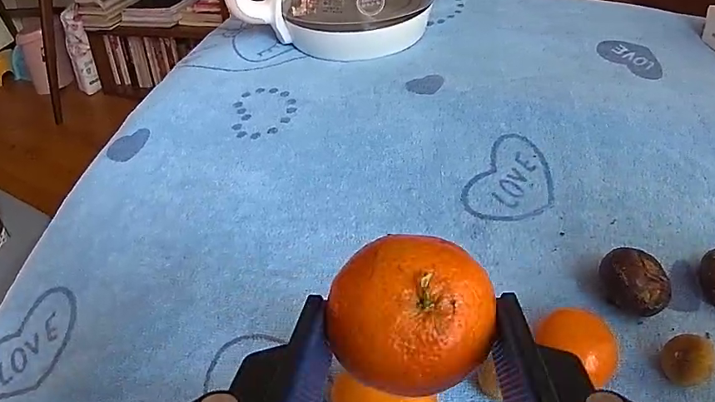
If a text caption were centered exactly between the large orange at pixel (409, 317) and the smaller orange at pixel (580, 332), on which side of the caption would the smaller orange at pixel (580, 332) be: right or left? right
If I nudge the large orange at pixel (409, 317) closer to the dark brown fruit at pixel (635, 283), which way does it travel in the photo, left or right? right
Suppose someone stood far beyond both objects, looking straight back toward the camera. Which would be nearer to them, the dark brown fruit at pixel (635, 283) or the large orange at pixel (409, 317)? the dark brown fruit
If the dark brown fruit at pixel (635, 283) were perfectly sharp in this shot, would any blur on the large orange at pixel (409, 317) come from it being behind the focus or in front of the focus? in front of the focus
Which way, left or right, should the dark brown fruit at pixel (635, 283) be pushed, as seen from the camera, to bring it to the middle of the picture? left
